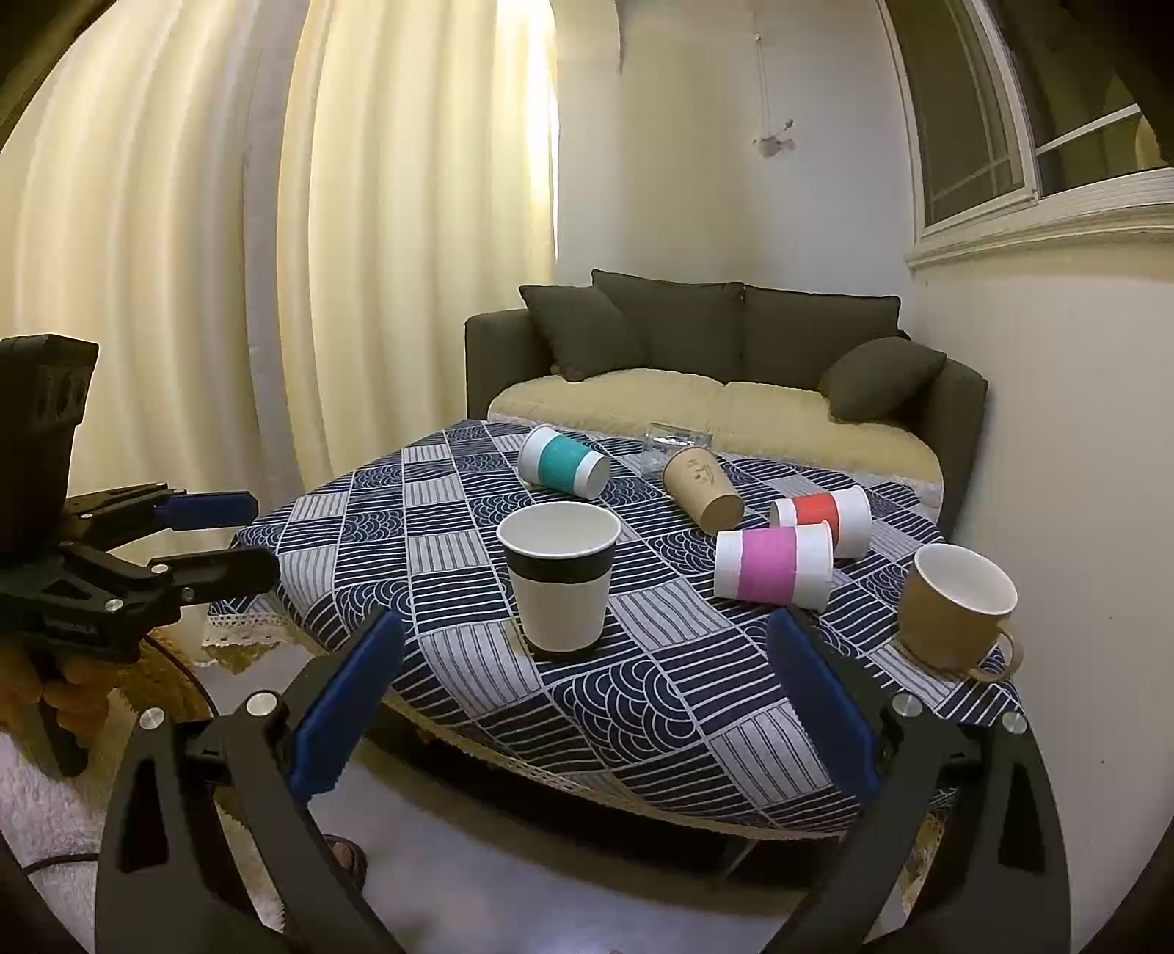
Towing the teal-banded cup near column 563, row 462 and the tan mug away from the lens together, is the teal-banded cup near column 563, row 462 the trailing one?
no
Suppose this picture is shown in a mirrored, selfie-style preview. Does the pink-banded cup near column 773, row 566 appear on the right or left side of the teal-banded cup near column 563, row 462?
left
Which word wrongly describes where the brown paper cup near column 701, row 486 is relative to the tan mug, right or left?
right
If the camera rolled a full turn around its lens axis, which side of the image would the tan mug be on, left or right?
right
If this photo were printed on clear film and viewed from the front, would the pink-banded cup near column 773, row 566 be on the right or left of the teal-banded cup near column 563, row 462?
right
